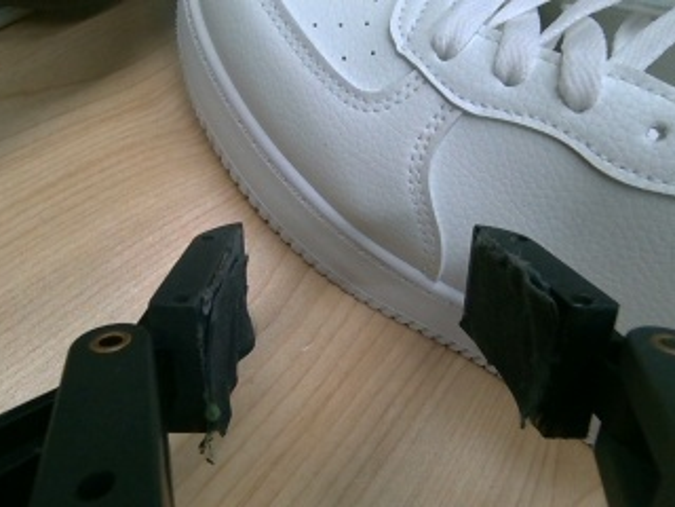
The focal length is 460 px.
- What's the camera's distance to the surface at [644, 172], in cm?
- 9.9 centimetres
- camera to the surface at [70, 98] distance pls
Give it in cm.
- 14.9 centimetres
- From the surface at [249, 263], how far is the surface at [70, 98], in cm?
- 8.4 centimetres
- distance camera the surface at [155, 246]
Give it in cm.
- 14.0 centimetres
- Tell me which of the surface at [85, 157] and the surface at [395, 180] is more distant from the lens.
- The surface at [85, 157]
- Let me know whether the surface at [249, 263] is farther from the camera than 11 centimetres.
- Yep
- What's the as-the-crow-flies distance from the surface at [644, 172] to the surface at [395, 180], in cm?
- 5.3 centimetres
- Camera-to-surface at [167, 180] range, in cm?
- 14.9 centimetres
